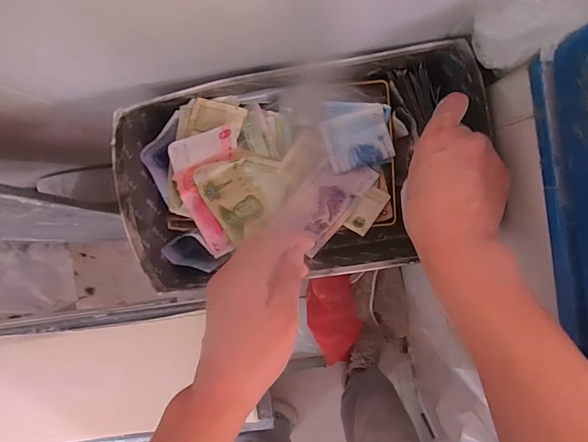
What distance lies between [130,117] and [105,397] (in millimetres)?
662

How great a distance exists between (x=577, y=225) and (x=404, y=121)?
7.83 inches

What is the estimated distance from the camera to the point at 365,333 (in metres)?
1.084

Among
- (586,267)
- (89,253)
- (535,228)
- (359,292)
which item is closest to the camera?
(586,267)

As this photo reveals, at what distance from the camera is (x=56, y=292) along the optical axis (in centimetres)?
87.9

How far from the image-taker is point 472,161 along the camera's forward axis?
286 millimetres

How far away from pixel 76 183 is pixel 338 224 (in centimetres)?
68.0

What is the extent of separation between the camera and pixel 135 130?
40.3 centimetres

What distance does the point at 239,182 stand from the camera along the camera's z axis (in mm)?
451

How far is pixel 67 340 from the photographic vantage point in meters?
0.752

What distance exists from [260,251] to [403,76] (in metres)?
0.247

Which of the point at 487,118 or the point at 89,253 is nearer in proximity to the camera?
the point at 487,118

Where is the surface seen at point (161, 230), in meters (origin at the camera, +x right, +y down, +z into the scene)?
(-0.152, 0.011, 0.437)

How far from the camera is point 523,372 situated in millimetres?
230

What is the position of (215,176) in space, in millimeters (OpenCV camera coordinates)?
(-90, -51, 433)

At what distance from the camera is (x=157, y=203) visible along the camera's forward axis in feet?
1.420

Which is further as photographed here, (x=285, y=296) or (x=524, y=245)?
(x=524, y=245)

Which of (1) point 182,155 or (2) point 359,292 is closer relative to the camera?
(1) point 182,155

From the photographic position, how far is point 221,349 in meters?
0.275

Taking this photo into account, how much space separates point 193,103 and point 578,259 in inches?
14.47

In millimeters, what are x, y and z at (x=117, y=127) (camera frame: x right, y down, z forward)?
(-173, -92, 373)

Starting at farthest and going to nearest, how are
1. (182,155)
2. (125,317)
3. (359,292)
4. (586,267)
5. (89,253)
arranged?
1. (89,253)
2. (359,292)
3. (125,317)
4. (182,155)
5. (586,267)

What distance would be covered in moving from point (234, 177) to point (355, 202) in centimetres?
14.7
